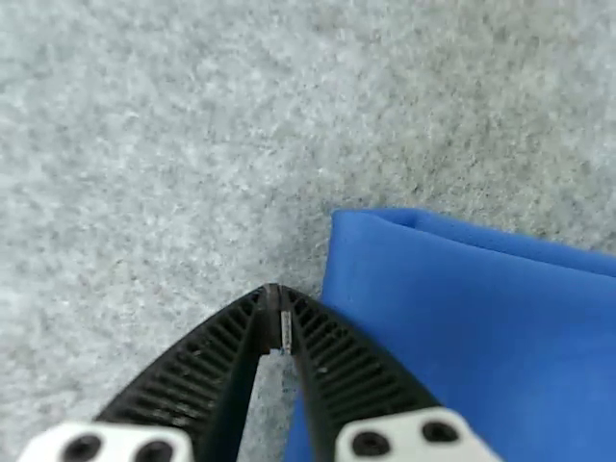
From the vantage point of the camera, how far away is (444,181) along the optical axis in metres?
0.128

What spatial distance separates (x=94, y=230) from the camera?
119 millimetres

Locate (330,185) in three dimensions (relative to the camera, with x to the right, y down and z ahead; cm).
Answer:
(1.0, -1.1, 12.3)

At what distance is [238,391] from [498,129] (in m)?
0.100

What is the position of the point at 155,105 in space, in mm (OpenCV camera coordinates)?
(-37, -31, 114)

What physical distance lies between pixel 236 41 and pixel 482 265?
88 mm

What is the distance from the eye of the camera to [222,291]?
127 millimetres

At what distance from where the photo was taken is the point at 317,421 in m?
0.081

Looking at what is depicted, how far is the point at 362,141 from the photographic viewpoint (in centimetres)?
12.2

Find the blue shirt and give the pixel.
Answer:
[462, 327]

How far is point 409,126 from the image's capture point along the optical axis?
12.3 centimetres

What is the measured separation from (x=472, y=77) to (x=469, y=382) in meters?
0.088

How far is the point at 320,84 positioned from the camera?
11.8 centimetres

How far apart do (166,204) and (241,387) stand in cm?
5.3

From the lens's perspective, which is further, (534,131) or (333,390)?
(534,131)

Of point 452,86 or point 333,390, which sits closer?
point 333,390

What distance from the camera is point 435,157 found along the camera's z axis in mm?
126
